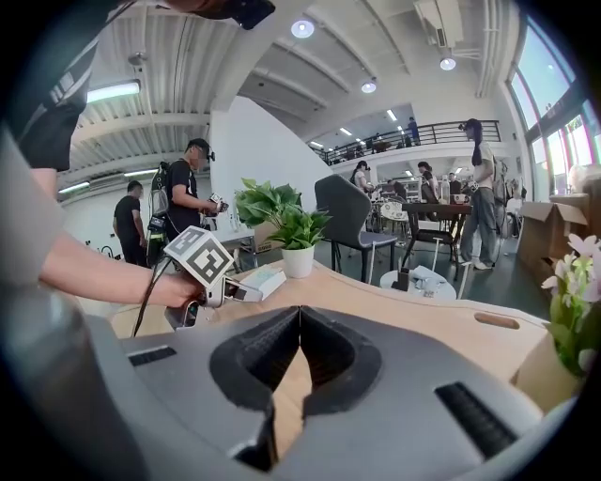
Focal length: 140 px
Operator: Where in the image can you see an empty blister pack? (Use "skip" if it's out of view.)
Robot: skip
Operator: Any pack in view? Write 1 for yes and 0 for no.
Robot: 1
